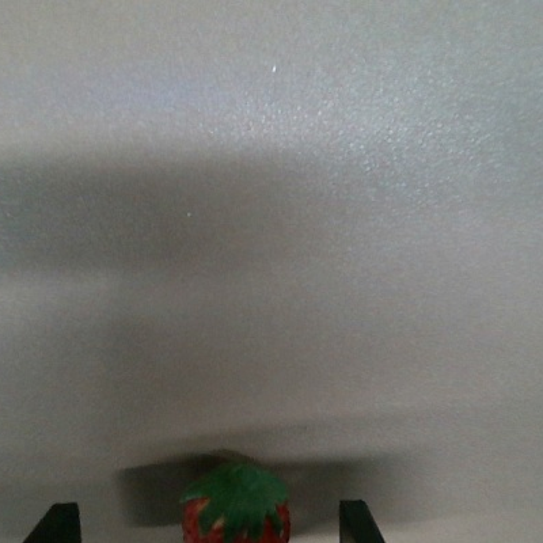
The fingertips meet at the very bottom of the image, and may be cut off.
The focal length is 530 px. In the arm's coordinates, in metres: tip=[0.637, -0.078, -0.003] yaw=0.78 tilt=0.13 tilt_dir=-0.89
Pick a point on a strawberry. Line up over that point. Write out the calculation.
Strawberry: pixel (236, 516)
Spot straight below the gripper: (210, 519)
Gap right in the picture ≈ 0.009 m
Gap up in the picture ≈ 0.011 m
Picture right, in the arm's axes = (cos(yaw), sin(yaw)) = (cos(0.78), sin(0.78)) = (0.711, 0.703)
Picture up, in the arm's axes = (-sin(yaw), cos(yaw)) = (-0.703, 0.711)
Move = gap right × picture right + gap up × picture up = 0.009 × (0.711, 0.703) + 0.011 × (-0.703, 0.711) = (-0.001, 0.014) m
New position = tip + move = (0.637, -0.078) + (-0.001, 0.014) = (0.636, -0.064) m
Distance to move = √((-0.001)² + 0.014²) = 0.014 m
Lined up before the move (within 0.02 m)? 0.014 < 0.02, so yes
